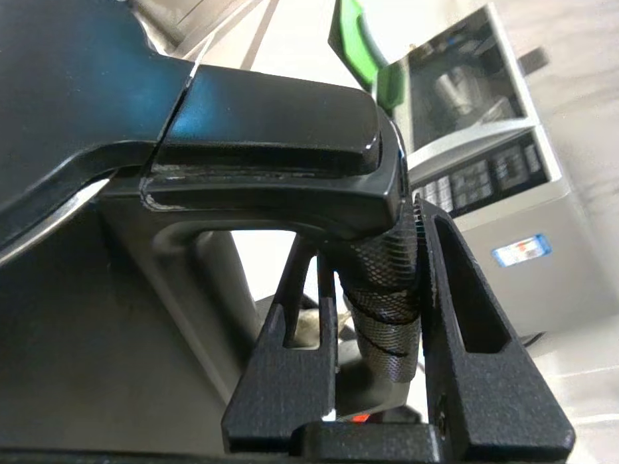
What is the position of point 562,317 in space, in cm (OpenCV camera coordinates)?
(42.4, 14.3, 67.8)

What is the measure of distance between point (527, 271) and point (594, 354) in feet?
0.682

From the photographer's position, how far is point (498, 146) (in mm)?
520

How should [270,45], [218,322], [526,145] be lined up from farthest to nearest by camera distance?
[270,45] → [526,145] → [218,322]

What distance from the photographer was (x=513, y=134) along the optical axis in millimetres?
511

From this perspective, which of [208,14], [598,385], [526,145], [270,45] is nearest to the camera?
[526,145]

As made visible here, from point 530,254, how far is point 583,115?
55.2 cm

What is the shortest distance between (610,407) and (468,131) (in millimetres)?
446

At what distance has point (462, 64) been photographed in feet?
2.189

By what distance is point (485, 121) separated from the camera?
555 mm

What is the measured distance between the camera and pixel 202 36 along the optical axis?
1576 millimetres

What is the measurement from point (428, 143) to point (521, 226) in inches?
7.28

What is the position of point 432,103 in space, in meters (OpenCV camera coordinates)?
(0.197, -0.204, 0.666)

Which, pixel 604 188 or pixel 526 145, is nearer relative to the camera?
pixel 526 145

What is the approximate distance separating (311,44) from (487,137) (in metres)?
0.493

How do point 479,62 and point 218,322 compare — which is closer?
point 218,322

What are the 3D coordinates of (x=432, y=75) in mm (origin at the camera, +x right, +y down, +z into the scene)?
(212, -270, 719)

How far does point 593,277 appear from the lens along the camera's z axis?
0.588 meters

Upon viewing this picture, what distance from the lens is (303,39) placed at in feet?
2.814

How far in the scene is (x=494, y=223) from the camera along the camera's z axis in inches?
20.25

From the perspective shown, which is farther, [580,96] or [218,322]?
[580,96]

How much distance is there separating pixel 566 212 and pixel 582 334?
0.316m

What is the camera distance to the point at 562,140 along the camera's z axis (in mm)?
908
